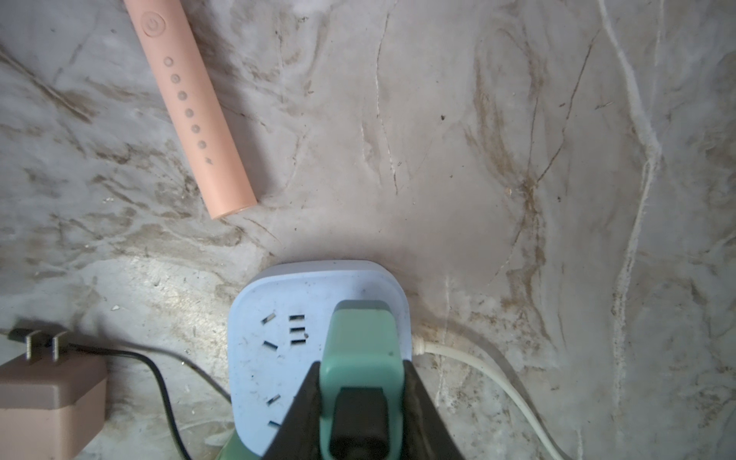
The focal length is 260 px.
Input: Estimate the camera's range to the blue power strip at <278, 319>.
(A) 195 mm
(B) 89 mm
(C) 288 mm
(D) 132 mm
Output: (D) 132 mm
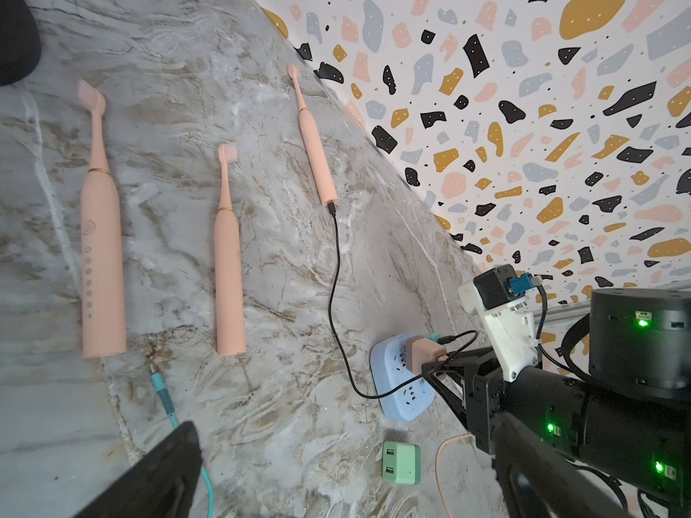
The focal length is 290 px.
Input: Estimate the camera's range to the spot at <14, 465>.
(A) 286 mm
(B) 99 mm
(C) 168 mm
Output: (C) 168 mm
